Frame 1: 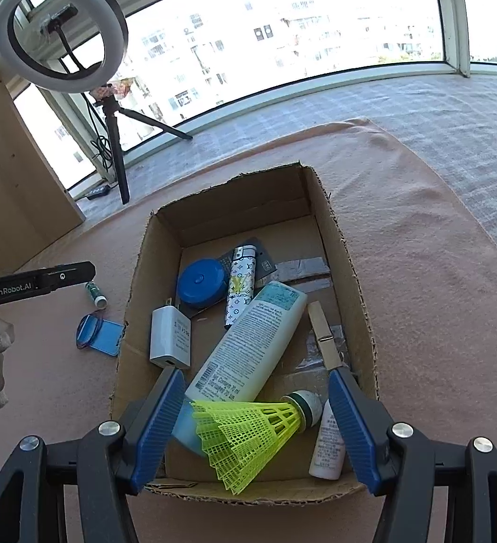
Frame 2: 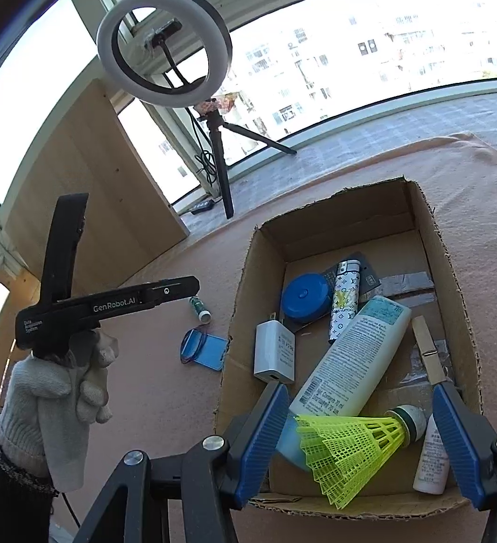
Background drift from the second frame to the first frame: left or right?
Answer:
left
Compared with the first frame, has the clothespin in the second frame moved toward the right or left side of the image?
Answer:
right
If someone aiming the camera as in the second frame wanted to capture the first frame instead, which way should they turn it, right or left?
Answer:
right
